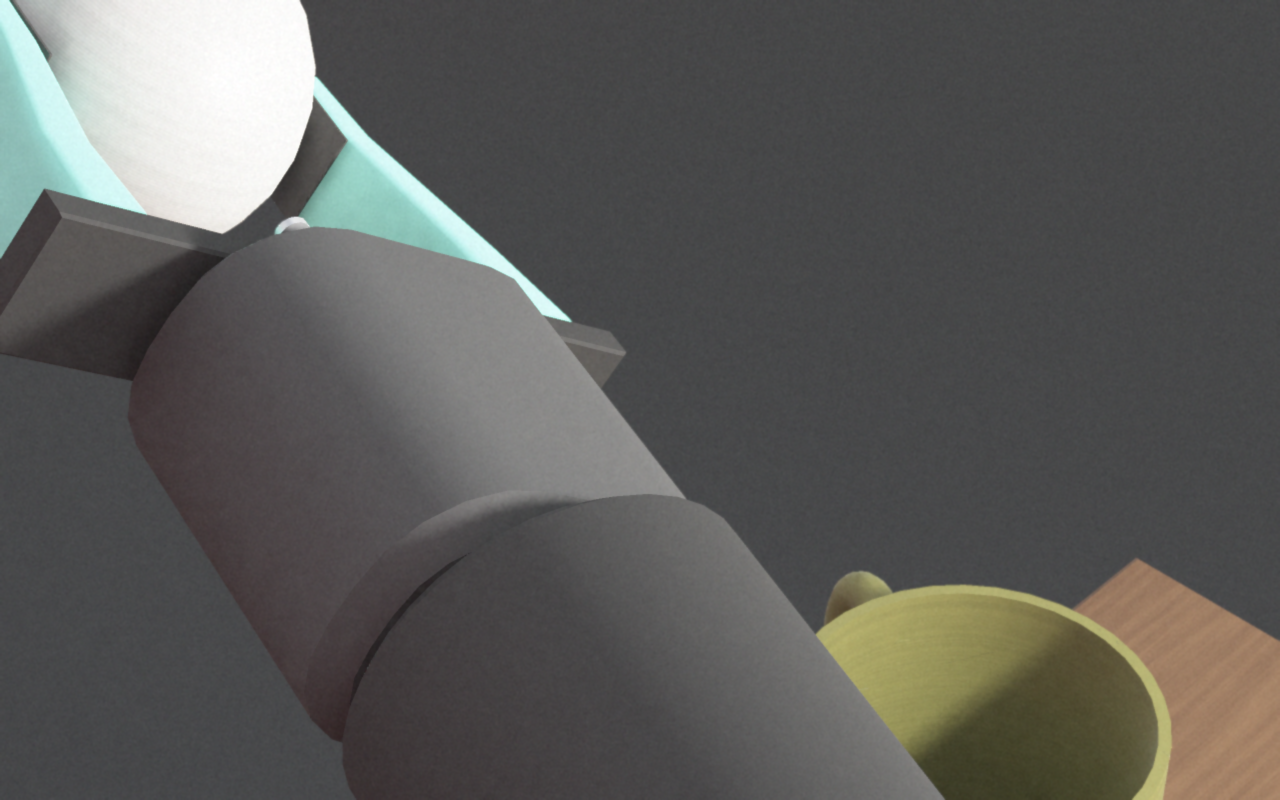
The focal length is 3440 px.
the depth at the mug at (1002, 691)? A rough figure will do. Spell it out. Three feet
The surface at (1017, 747) and the surface at (677, 95): which is further from the camera? The surface at (677, 95)
Nearer to camera: the surface at (689, 531), or the surface at (1038, 550)? The surface at (689, 531)
What depth would a depth sensor at the camera report for the surface at (661, 67)? A rough figure will do. Spell it out. Eight feet
What is the depth value of the surface at (1165, 201)? A rough figure will do. Spell it out. Seven feet
I need the actual distance from the mug at (1002, 691) to the surface at (1165, 201), not the on-screen one. A rough figure will do. Spell it out. Four feet
